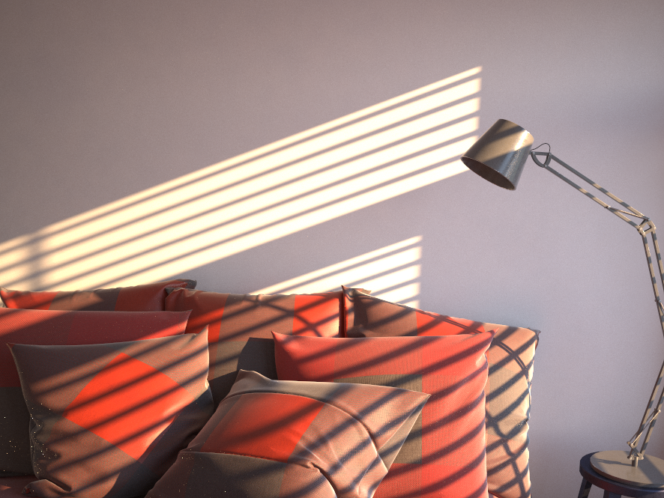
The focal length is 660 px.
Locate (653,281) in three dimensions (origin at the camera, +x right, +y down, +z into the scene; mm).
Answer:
(1038, 104, 2110)

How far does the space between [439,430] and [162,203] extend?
4.81 feet

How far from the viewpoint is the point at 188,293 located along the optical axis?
2.48 m

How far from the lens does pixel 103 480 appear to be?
1798 millimetres

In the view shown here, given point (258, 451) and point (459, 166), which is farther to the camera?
point (459, 166)

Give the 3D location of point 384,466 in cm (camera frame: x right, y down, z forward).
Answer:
(14, 60, 180)

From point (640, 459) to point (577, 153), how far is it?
3.68 feet

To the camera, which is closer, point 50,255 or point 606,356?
point 606,356

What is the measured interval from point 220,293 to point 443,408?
3.20ft

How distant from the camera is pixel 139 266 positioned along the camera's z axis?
2.73 meters

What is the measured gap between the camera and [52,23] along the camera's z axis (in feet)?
8.84

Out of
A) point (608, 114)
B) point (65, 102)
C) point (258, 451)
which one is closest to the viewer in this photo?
point (258, 451)

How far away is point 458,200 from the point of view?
8.41ft

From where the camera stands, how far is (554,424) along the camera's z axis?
2.58 metres

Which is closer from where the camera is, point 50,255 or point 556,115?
point 556,115

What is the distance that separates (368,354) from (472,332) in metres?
0.46

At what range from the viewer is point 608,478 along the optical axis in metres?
2.09

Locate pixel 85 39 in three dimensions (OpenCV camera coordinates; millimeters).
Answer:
(-968, -821, 2684)

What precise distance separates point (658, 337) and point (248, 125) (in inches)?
70.5

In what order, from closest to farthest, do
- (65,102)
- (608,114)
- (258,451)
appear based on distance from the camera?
1. (258,451)
2. (608,114)
3. (65,102)

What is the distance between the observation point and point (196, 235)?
269 cm

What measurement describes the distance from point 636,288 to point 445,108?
1006 millimetres

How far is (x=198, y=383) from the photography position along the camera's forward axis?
2099 millimetres
